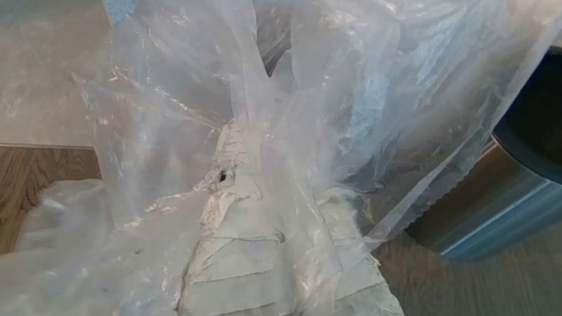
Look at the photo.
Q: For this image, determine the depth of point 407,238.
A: 79.9 cm
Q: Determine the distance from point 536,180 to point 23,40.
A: 104.7 cm
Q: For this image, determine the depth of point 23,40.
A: 91.6 cm
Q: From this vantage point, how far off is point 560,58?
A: 59.0 cm
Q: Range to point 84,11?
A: 97.5 cm
